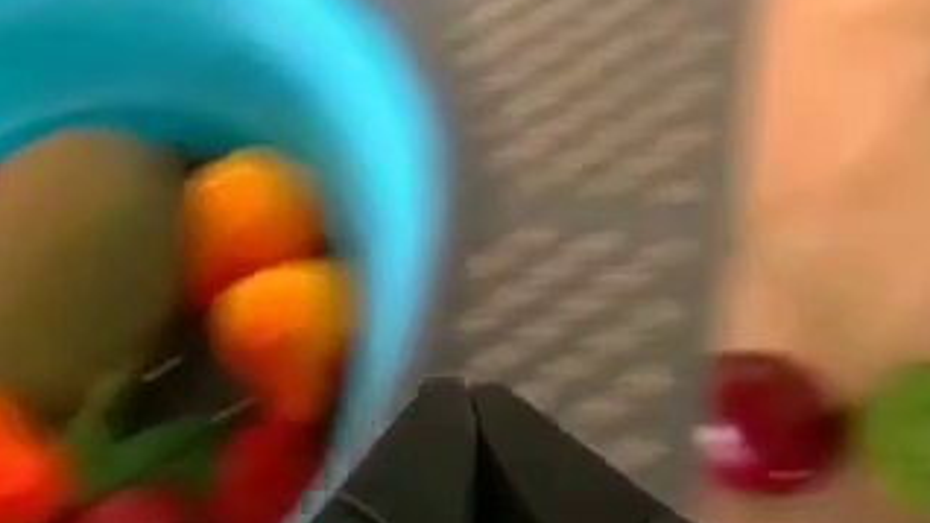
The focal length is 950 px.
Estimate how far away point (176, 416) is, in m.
0.195
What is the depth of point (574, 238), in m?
0.220
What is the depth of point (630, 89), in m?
0.238
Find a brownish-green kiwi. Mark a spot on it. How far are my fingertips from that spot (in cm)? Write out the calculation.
Where the fingertips would meet: pixel (464, 441), depth ≈ 11.0 cm
Brownish-green kiwi: pixel (48, 270), depth ≈ 19.3 cm
Forward = object depth - fingertip depth = 19.3 - 11.0 = 8.3 cm
Right of the fingertips ≈ -7.7 cm
Down from the fingertips ≈ -2.0 cm
Straight-line distance = sqrt(forward^2 + right^2 + down^2) = sqrt(8.3^2 + (-7.7)^2 + (-2.0)^2) = 11.5 cm
